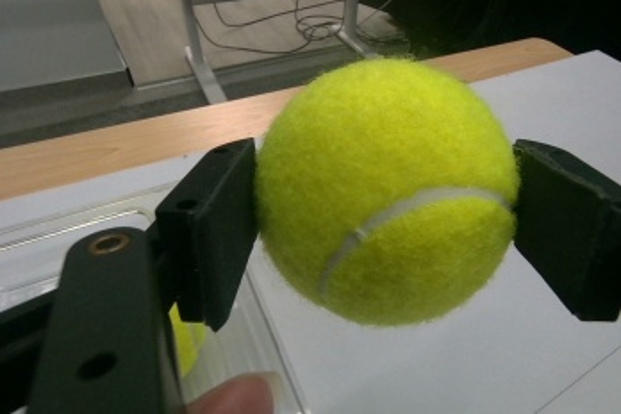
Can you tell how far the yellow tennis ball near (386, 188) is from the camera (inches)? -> 2.6 inches.
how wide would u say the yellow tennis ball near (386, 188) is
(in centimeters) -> 5.6 centimeters.
